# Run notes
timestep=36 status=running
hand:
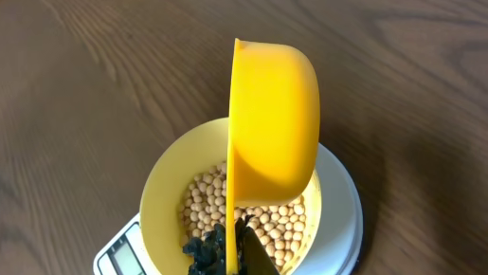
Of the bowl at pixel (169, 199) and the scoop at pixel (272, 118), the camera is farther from the bowl.
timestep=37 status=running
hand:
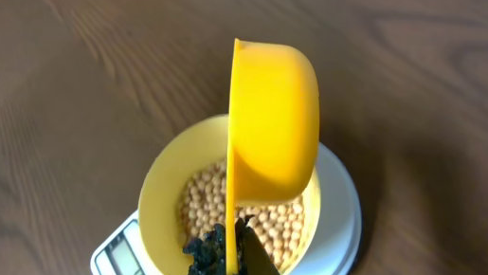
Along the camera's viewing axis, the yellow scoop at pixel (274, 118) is 0.10 meters out.
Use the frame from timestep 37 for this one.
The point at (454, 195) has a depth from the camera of 0.24 meters.
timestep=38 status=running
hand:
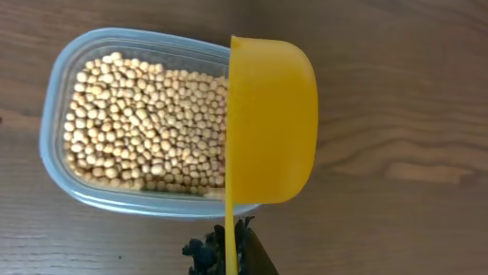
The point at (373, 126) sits 0.34 meters from the camera.
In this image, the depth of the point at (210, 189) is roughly 0.22 meters.
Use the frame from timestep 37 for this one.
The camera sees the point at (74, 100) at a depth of 0.41 meters.
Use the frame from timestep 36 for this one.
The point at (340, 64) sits 0.32 meters from the camera.
